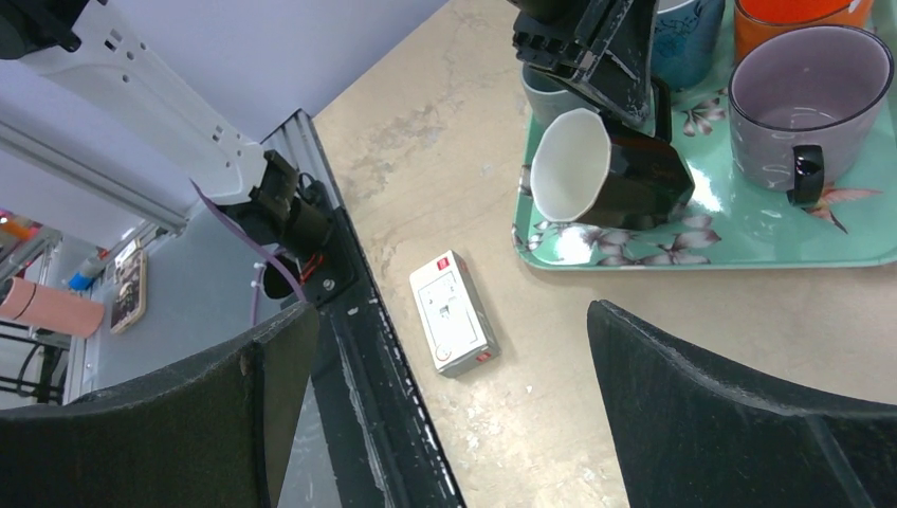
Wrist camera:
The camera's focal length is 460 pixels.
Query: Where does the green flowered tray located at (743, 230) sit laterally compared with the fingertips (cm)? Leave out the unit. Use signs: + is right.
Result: +23.1
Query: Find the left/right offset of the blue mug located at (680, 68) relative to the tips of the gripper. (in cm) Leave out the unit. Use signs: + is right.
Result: +20.4
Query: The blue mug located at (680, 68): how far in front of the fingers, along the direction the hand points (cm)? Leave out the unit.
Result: 31.1
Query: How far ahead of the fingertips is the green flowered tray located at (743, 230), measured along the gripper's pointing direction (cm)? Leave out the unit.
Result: 16.6
